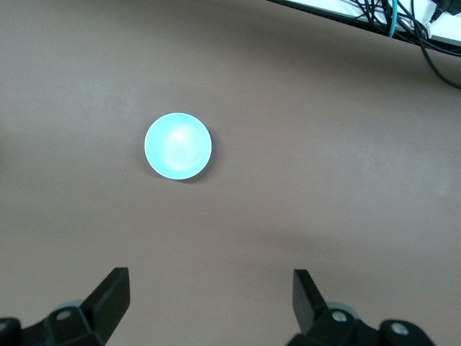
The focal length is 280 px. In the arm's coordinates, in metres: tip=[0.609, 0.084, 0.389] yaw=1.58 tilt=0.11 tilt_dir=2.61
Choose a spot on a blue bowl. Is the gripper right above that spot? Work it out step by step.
Blue bowl: pixel (178, 140)
Going straight down, the gripper lands at: (214, 200)
Offset right in the image ≈ -0.067 m
Offset up in the image ≈ 0.118 m
Image right, in the arm's axes = (cos(yaw), sin(yaw)) = (cos(1.58), sin(1.58)) = (-0.009, 1.000)
Image up, in the arm's axes = (-sin(yaw), cos(yaw)) = (-1.000, -0.009)
Move = offset right * image right + offset up * image up = -0.067 * (-0.009, 1.000) + 0.118 * (-1.000, -0.009) = (-0.117, -0.068) m
Goal = tip + move = (0.609, 0.084) + (-0.117, -0.068) = (0.492, 0.016) m
Distance to move = sqrt((-0.117)^2 + (-0.068)^2) = 0.135 m
Lined up (within 0.02 m)? 0.135 >= 0.02, so no
